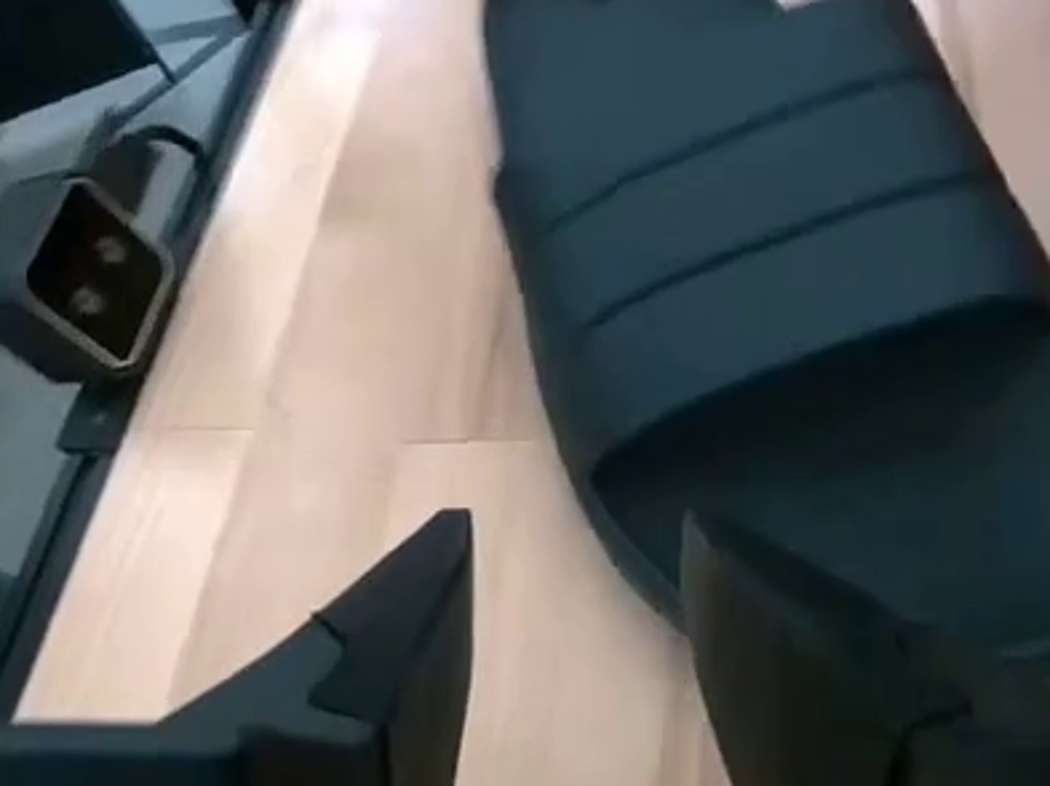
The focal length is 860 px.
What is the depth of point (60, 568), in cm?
24.2
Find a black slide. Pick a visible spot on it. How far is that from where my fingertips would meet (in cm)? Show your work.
Where the fingertips would meet: at (577, 542), depth ≈ 10.9 cm
Black slide: at (813, 375), depth ≈ 15.4 cm
Forward = object depth − fingertip depth = 15.4 − 10.9 = 4.5 cm
Right of the fingertips ≈ 4.7 cm
Down from the fingertips ≈ -2.2 cm
Distance = √(forward² + right² + down²) = √(4.5² + 4.7² + (-2.2)²) = 6.9 cm
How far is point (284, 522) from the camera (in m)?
0.225
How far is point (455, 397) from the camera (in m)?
0.228
